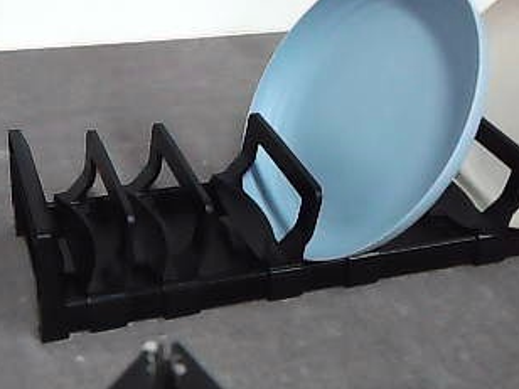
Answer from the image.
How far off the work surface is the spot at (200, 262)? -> Measured up from the work surface, the spot at (200, 262) is at 16 mm.
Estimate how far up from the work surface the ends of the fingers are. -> The fingertips are 230 mm off the work surface.
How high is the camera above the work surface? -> The camera is 330 mm above the work surface.
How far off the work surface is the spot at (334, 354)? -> The spot at (334, 354) is 0 mm above the work surface.
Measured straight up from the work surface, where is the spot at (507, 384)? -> The spot at (507, 384) is 0 mm above the work surface.
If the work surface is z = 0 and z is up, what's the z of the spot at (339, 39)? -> Relative to the work surface, the height of the spot at (339, 39) is 118 mm.
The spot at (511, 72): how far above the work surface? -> Relative to the work surface, the height of the spot at (511, 72) is 87 mm.
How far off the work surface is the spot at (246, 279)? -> The spot at (246, 279) is 17 mm above the work surface.
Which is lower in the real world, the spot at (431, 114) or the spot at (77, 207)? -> Of the spot at (431, 114) and the spot at (77, 207), the spot at (77, 207) is lower.
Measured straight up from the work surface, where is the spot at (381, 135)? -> Measured up from the work surface, the spot at (381, 135) is at 87 mm.
